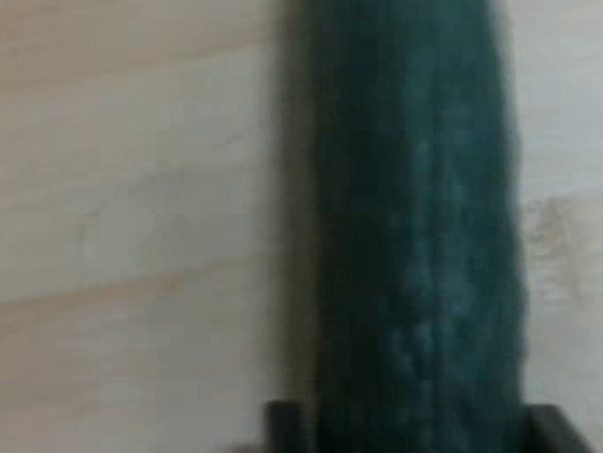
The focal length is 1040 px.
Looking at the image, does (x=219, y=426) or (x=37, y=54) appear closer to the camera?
(x=219, y=426)

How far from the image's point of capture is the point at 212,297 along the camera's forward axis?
228 millimetres

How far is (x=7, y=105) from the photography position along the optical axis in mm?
240

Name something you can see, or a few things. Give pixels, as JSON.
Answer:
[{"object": "cucumber", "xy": [413, 254]}]

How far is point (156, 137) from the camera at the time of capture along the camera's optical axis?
237mm

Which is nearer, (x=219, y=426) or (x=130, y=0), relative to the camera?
(x=219, y=426)

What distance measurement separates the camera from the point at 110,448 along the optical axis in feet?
0.72

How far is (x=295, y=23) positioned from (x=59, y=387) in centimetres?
9.8

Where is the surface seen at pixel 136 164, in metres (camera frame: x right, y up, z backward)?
(-0.037, 0.014, -0.236)

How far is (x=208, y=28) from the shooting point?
0.24 m

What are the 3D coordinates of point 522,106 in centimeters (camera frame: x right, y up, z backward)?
(4.8, 2.6, -23.6)

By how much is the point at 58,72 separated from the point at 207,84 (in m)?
0.04

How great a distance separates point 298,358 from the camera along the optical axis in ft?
0.73

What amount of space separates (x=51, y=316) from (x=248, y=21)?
81mm

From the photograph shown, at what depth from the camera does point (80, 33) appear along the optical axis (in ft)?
0.80

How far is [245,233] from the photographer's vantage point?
23.1 centimetres
